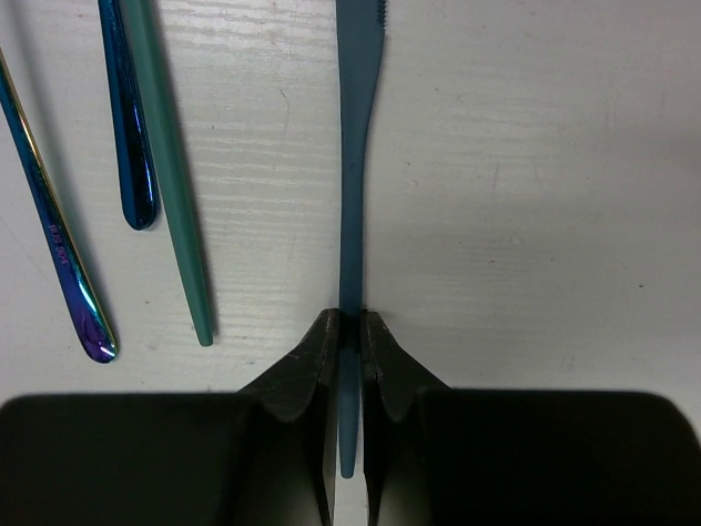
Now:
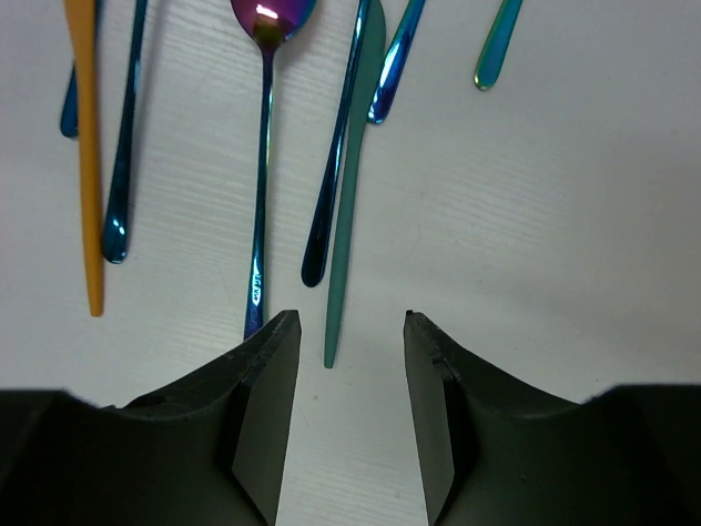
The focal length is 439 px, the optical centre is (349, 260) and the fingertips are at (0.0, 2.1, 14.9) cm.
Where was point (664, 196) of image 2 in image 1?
out of view
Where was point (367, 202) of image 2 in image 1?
[185, 70]
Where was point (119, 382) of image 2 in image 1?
out of view
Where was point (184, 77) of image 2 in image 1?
out of view
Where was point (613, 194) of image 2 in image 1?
out of view
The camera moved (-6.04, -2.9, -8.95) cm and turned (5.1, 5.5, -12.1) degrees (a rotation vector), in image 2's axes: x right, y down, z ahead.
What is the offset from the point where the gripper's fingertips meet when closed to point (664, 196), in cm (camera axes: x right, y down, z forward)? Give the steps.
In image 1: out of view, so can't triangulate
Estimated depth ≈ 22.0 cm
Right of the camera ≈ 16.0 cm
Down from the camera ≈ -3.2 cm
Offset = (right, down, depth) - fingertips = (16.0, -3.2, 22.0) - (0.0, 2.1, 14.9) = (16.0, -5.3, 7.1) cm
Is that point where the fingertips would close? no
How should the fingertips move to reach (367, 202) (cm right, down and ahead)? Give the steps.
In image 1: (185, 70)
Lens distortion: small
Corrected for the turn = (185, 70) rotated by (-5.1, -5.5, 12.1) degrees = (183, 75)
Shift in x = 183 - 367 = -184 px
Pixels from centre = 183 - 349 = -166 px
Depth = (focal length × move right - pixels from centre × move ahead) / shift = (439 × (-6.04) - (-166) × (-8.95)) / (-184) = (-2651.56 - 1485.7) / (-184) = -4137.26 / (-184) = 22.5 cm
Right of the camera = (x - centre x) × depth / focal length = (367 - 349) × 22.5 / 439 = 0.9 cm
Down from the camera = (y - centre y) × depth / focal length = (202 - 260) × 22.5 / 439 = -3.0 cm
Offset = (right, down, depth) - fingertips = (0.9, -3.0, 22.5) - (0.0, 2.1, 14.9) = (0.9, -5.1, 7.6) cm
Is that point where the fingertips would close? no
